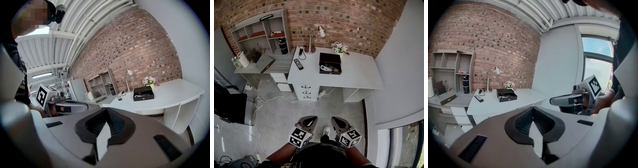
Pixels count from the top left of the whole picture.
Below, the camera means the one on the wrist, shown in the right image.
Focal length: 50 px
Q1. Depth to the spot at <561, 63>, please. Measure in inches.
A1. 37.1 in.

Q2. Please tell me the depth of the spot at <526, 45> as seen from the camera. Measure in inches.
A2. 41.0 in.

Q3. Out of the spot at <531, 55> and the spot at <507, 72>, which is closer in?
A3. The spot at <507, 72>.

